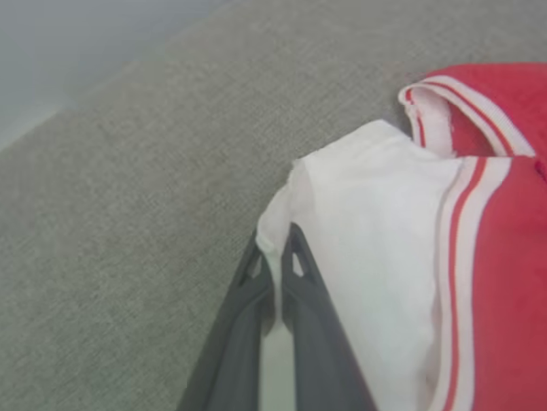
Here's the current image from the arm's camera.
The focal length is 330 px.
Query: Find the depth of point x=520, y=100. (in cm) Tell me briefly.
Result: Looks like 15.6 cm.
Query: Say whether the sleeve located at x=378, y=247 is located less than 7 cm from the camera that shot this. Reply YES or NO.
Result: NO
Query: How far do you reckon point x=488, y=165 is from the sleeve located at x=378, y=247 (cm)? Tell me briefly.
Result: They're about 6.8 cm apart.
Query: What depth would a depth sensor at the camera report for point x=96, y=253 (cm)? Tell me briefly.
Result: About 14.9 cm from the camera.
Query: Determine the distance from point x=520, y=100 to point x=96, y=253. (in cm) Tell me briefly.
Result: My estimate is 21.4 cm.
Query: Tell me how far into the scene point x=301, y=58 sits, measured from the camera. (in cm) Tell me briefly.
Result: I'd estimate 18.1 cm.
